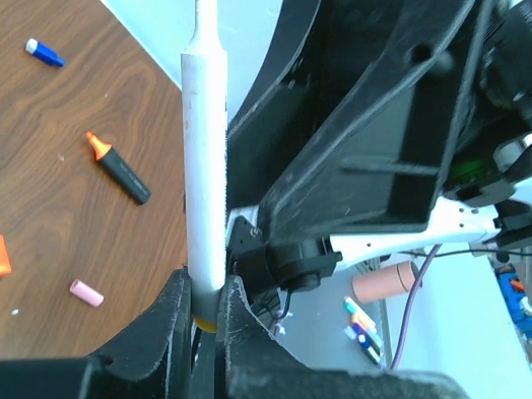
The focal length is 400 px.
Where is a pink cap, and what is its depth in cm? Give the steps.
Position in the image: (79, 288)
Endpoints: (72, 284), (100, 303)
Size in the image = √((100 − 72)² + (303 − 284)²) = 34 px
Real size ≈ 3.1 cm
Depth = focal length × real size / size in the image = 400 × 3.1 / 34 = 36.5 cm
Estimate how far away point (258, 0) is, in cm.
58.5
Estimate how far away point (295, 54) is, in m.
0.157
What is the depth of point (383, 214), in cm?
15.4
